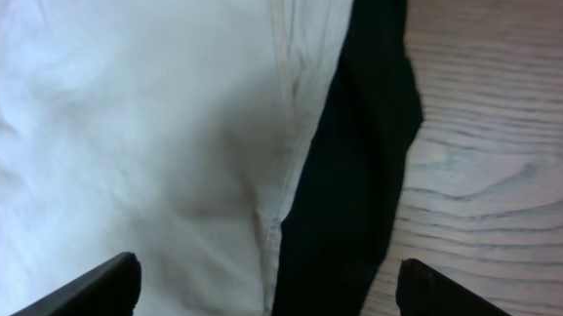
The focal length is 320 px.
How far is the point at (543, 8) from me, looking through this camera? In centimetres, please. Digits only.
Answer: 15.9
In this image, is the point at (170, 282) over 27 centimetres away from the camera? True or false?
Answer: False.
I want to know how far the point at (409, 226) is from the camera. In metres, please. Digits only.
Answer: 0.169
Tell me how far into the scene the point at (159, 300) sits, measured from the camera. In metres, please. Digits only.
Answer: 0.143
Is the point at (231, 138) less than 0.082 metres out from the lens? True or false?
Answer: False.
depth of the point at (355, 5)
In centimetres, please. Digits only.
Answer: 15.1
